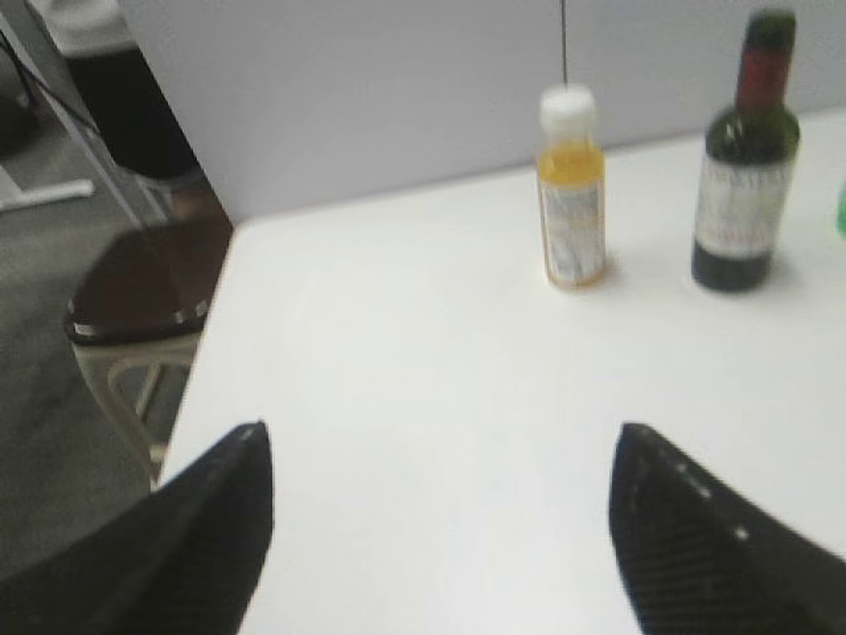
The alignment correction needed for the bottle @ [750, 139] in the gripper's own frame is 19.0 cm right and 2.3 cm up.
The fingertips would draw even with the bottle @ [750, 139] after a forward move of 30.2 cm.
